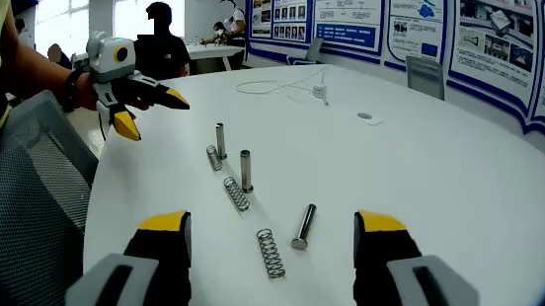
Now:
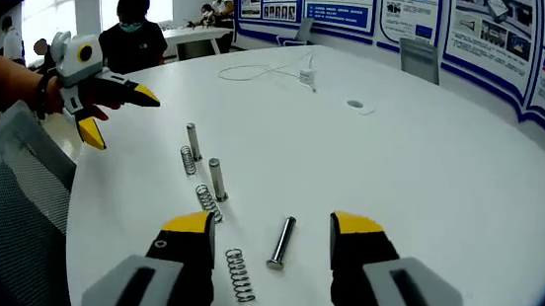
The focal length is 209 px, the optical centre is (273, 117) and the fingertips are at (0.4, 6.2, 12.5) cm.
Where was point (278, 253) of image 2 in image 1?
[301, 233]
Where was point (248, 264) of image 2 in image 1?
[276, 243]
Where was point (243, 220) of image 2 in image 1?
[267, 208]
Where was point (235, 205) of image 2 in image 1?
[259, 196]
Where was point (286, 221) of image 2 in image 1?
[308, 207]
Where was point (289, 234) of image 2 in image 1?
[311, 219]
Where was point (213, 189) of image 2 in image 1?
[241, 181]
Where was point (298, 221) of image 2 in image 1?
[317, 208]
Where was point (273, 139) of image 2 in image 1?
[292, 143]
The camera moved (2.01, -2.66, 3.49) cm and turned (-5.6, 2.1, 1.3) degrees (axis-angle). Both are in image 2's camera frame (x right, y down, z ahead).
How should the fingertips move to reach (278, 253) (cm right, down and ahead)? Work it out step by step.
Match in image 1: (301, 233)
Lens distortion: too large to triangulate
Depth ≈ 15.9 cm
Right of the camera ≈ 0.5 cm
Down from the camera ≈ 12.2 cm
From the fingertips = (right, down, depth) - fingertips = (0.5, 12.2, 15.9) - (0.4, 6.2, 12.5) = (0.1, 6.0, 3.4) cm
Between the fingers? no
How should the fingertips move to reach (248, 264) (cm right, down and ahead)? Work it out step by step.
Match in image 1: (276, 243)
Lens distortion: too large to triangulate
Depth ≈ 15.8 cm
Right of the camera ≈ -2.3 cm
Down from the camera ≈ 13.6 cm
From the fingertips = (right, down, depth) - fingertips = (-2.3, 13.6, 15.8) - (0.4, 6.2, 12.5) = (-2.7, 7.4, 3.3) cm
Between the fingers? no
